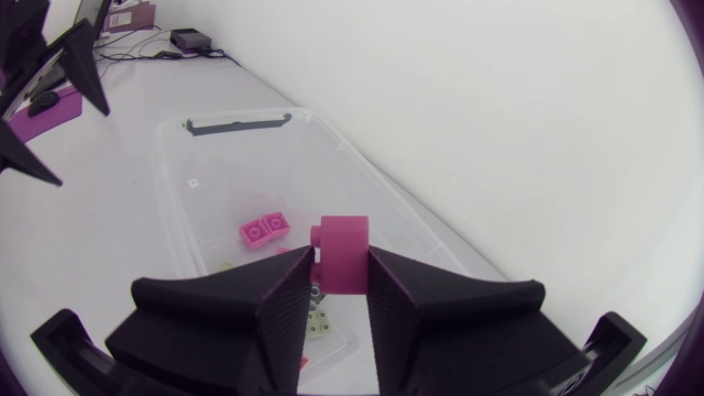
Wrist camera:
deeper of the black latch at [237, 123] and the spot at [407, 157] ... The spot at [407, 157].
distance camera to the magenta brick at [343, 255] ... 9.9 centimeters.
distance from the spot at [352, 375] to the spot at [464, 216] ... 40.7 centimeters.
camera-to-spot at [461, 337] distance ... 3.8 centimeters.
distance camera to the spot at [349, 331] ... 28.2 centimeters.
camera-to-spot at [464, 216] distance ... 50.7 centimeters.
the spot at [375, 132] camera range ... 57.0 centimeters.
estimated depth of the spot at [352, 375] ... 24.0 centimeters.
